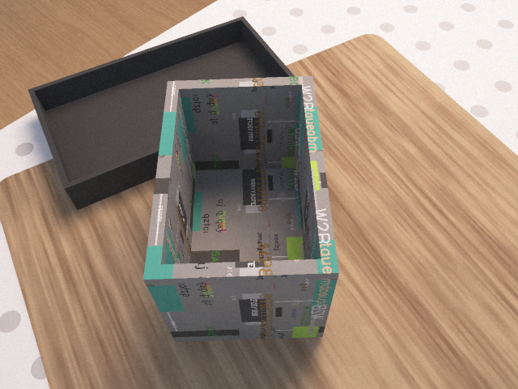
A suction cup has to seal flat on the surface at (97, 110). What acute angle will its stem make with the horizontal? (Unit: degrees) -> 90
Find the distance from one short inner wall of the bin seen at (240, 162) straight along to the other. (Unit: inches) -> 4.6
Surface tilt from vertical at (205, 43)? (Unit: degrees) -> 0
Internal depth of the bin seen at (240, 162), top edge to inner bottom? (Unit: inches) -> 3.1
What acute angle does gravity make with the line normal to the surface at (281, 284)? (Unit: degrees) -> 90
